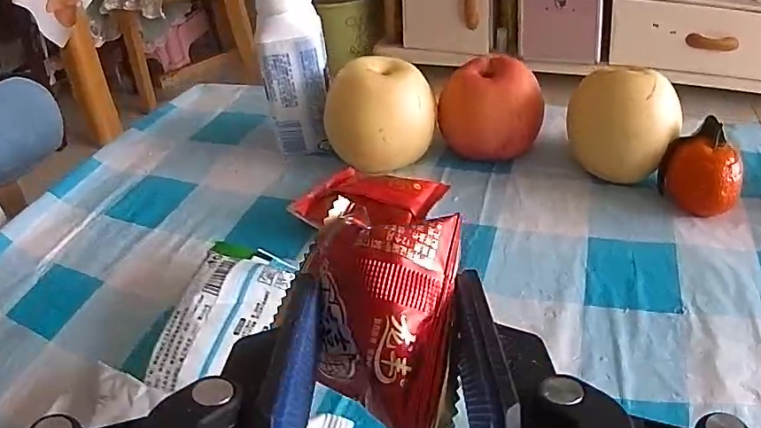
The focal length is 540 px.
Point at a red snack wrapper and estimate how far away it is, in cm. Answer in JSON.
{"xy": [388, 278], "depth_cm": 10.3}
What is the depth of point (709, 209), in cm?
29.8
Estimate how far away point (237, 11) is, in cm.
137.6
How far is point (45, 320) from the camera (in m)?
0.277
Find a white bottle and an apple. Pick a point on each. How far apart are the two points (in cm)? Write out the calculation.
White bottle: at (290, 42), depth ≈ 37.0 cm
Apple: at (378, 119), depth ≈ 35.6 cm
Offset across the image ≈ 8.3 cm
Depth offset = 37.0 - 35.6 = 1.4 cm
Total distance = √(offset across the image² + depth offset²) = √(8.3² + 1.4²) = 8.4 cm
